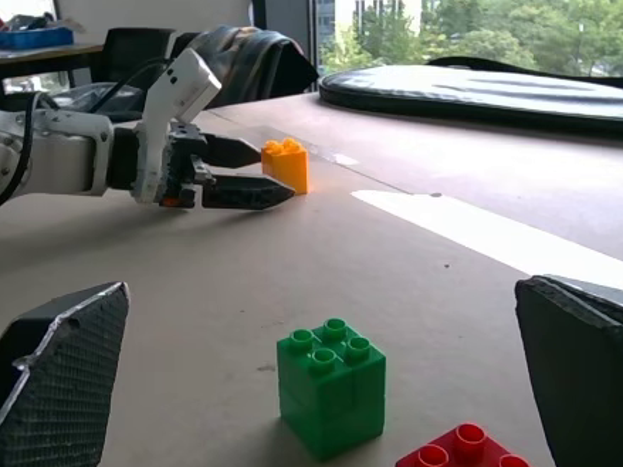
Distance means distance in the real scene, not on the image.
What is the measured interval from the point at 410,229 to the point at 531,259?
0.084 metres

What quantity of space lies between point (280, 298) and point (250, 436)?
104 millimetres

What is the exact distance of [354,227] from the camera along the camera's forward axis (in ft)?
1.341

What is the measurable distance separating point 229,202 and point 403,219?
0.133 metres

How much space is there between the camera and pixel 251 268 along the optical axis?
35.4 centimetres

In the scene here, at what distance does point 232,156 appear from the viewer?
0.478 m

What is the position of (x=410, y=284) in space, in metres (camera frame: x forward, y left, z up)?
(0.330, -0.057, -0.030)

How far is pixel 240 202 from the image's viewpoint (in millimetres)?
434

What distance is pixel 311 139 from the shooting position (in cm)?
64.3

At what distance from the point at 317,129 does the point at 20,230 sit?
0.375 m

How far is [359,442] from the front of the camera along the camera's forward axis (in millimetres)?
221

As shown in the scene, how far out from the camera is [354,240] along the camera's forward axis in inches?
15.26

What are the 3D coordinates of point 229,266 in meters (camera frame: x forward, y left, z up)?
(0.358, 0.053, -0.021)

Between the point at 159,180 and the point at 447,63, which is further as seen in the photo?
the point at 447,63

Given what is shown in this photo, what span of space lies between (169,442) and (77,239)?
0.746 ft

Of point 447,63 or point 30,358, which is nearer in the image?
point 30,358

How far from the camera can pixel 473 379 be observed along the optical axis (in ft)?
0.826

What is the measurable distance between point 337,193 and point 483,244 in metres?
0.142

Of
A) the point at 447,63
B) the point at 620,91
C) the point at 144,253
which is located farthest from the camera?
the point at 447,63

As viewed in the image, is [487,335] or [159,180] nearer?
[487,335]

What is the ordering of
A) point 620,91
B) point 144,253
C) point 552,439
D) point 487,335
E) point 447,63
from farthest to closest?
1. point 447,63
2. point 620,91
3. point 144,253
4. point 487,335
5. point 552,439

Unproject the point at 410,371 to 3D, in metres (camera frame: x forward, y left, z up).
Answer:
(0.258, -0.045, -0.063)

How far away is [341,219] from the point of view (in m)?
0.424
